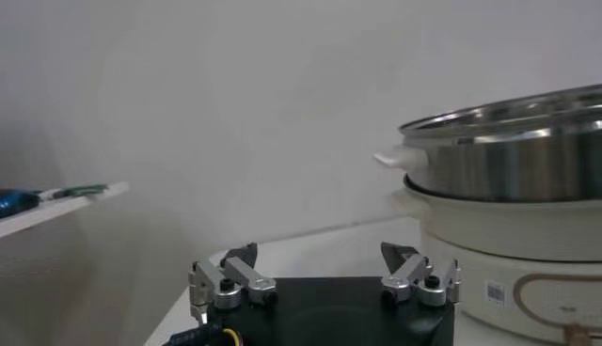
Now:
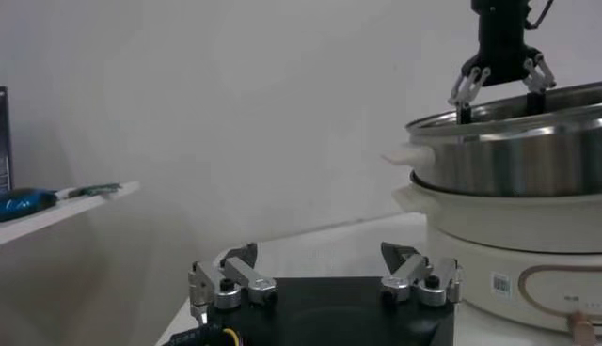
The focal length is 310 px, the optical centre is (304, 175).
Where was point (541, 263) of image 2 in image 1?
[536, 272]
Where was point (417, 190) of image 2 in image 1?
[410, 194]
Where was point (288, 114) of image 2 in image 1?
[281, 115]
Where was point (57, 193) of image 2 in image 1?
[41, 194]
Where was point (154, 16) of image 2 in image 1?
[145, 14]
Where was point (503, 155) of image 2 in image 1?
[498, 158]
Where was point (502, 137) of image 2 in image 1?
[498, 139]
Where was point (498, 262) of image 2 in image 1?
[492, 270]
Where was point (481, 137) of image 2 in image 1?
[475, 139]
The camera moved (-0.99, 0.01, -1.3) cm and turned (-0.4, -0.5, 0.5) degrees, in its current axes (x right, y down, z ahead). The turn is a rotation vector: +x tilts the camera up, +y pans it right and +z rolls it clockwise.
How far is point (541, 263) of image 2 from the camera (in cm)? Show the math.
In image 1: (536, 272)
Lens distortion: small
With the camera's turn undone = (536, 272) rotated by (0.4, 0.5, -0.5) degrees = (541, 268)
Parallax in y = 268 − 263 = 5 px, too small to triangulate
Depth by eye ≈ 28.5 cm
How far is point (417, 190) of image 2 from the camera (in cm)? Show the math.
In image 1: (410, 194)
Lens distortion: small
With the camera's turn undone = (410, 194) rotated by (0.4, 0.5, -0.5) degrees = (413, 191)
Parallax in x = 413 − 417 = -4 px, too small to triangulate
Depth by eye ≈ 38.1 cm
